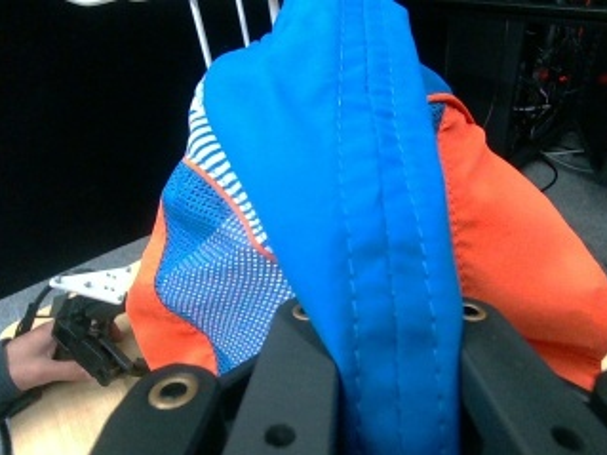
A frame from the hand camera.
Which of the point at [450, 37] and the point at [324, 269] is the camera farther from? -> The point at [450, 37].
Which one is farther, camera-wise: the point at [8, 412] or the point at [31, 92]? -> The point at [31, 92].
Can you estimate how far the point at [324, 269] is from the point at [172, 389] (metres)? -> 0.03 m.
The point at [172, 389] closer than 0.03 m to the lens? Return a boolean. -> False
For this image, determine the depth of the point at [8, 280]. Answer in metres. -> 1.51 m.
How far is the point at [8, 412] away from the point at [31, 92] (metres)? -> 1.06 m.
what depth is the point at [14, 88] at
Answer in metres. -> 1.21 m.
